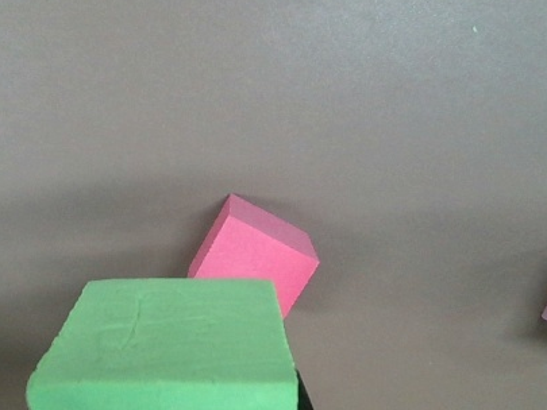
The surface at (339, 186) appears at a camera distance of 353 millimeters.
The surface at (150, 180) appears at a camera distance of 345 millimeters.
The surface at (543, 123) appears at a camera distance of 352 millimeters.
